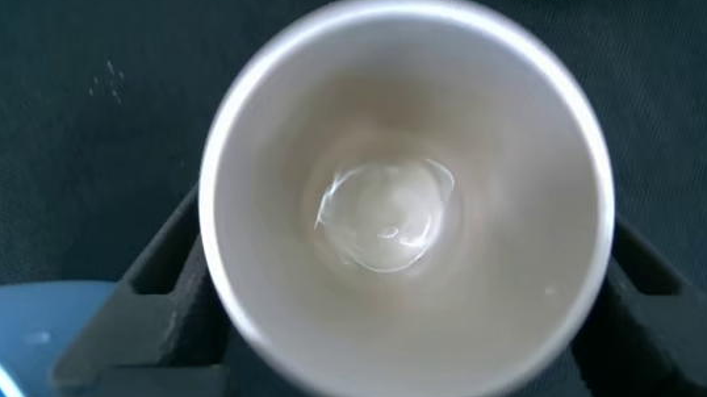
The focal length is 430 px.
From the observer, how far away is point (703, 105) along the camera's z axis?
7.22 inches

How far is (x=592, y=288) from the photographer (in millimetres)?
79

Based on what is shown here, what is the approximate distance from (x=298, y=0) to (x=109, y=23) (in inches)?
3.38

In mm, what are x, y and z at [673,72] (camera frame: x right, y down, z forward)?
(140, -55, 184)

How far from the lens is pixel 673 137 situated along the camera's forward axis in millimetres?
182

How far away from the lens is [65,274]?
0.584ft

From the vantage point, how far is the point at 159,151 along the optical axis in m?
0.18

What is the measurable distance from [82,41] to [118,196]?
73mm

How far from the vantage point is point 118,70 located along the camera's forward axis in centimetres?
18.4

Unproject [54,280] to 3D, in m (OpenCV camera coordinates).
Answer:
(-0.126, 0.035, 0.177)

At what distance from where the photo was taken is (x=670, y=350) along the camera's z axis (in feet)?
0.23

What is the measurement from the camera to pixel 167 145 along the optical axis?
0.597 ft

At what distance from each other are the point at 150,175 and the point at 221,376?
136 millimetres

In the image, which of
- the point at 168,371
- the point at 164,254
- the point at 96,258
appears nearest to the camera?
the point at 168,371

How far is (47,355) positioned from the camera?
0.09 meters

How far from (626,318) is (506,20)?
14.8 cm

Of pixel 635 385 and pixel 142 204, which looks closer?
pixel 635 385

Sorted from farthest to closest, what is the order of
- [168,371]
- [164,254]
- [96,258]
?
[96,258], [164,254], [168,371]

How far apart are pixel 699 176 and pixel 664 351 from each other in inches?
5.89

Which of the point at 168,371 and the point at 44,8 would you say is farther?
the point at 44,8

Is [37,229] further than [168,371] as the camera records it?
Yes

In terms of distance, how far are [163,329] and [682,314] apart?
0.09 meters

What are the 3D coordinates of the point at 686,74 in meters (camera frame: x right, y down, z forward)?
(0.146, -0.054, 0.184)
